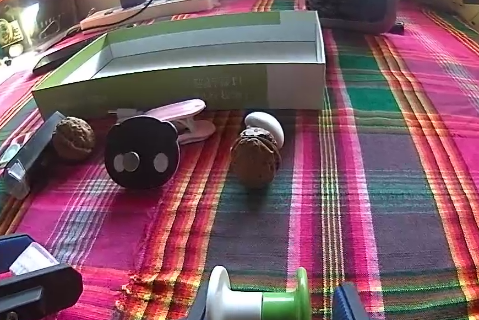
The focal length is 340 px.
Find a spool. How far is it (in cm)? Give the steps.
Position in the image: (265, 317)
Edge pixels: (205, 315), (310, 315)
Apparent size = 310 - 205 = 105 px
Physical size ~ 3.1 cm
Distance from the camera = focal length * physical size / apparent size = 340 * 3.1 / 105 = 10.0 cm
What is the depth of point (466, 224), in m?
0.152
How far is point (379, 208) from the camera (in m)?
0.163
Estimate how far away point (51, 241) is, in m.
0.158
